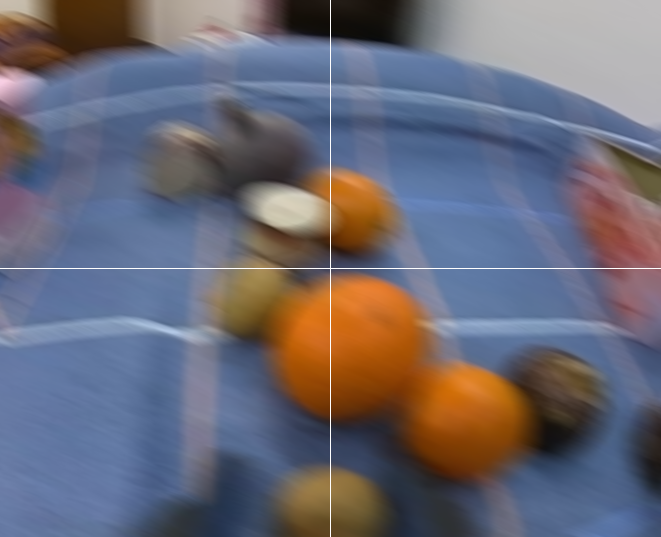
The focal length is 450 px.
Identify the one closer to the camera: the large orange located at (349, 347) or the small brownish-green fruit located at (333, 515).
small brownish-green fruit

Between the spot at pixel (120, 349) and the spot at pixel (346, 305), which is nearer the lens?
spot at pixel (346, 305)

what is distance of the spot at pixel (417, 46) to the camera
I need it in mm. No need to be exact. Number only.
1516

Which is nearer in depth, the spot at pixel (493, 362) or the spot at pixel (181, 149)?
spot at pixel (493, 362)

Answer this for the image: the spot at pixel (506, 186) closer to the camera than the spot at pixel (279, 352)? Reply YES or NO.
NO

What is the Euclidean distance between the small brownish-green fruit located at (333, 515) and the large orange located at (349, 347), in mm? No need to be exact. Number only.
42

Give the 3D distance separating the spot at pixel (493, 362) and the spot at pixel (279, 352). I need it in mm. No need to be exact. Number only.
88

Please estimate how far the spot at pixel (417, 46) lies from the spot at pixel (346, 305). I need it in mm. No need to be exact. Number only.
1669

